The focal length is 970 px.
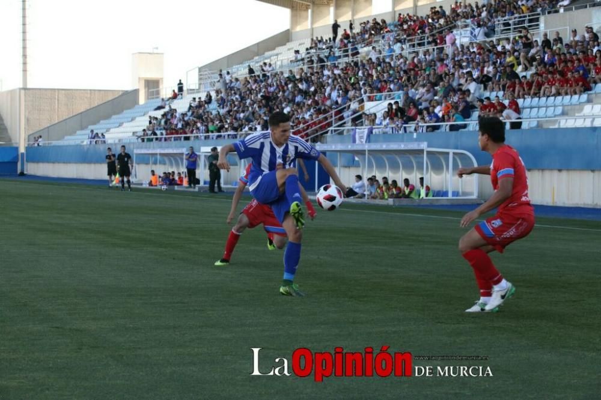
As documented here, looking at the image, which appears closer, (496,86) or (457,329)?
(457,329)

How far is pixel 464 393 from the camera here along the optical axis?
557cm

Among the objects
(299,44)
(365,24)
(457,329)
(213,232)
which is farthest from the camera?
(299,44)

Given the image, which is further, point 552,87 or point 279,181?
point 552,87

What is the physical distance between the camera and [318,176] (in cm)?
3716

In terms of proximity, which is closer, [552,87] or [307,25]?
[552,87]

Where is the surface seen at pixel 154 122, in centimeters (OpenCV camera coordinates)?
(-873, -466, 5838)

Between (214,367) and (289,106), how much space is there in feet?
126

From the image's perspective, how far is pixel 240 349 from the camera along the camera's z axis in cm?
679

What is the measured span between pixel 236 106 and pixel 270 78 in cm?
283

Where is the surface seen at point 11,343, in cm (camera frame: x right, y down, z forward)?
(-206, 103, 695)

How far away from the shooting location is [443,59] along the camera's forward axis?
35875mm

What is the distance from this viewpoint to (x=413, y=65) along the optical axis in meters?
37.4

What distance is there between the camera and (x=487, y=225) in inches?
330

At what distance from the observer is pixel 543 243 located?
52.2 ft

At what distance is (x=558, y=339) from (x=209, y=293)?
371cm

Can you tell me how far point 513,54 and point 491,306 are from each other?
2492 cm

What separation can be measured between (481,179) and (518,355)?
2403cm

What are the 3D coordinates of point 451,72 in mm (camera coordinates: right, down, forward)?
(5311, -4506, 34375)

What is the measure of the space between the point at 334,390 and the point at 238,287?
15.0 feet

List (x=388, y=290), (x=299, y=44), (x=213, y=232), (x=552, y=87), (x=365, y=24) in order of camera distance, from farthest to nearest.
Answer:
(x=299, y=44)
(x=365, y=24)
(x=552, y=87)
(x=213, y=232)
(x=388, y=290)

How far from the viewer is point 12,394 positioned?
5.47 m

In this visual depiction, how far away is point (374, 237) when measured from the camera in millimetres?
16859
